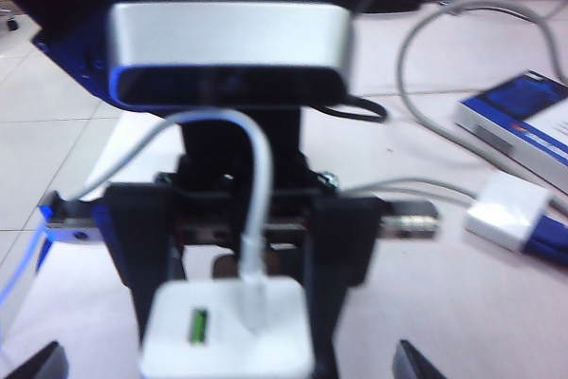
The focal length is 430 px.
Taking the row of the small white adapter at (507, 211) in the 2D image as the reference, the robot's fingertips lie below it.
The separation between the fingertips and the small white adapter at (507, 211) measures 28.4 centimetres.
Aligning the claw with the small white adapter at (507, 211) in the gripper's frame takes 17.7 centimetres to the right and 10.6 centimetres down.
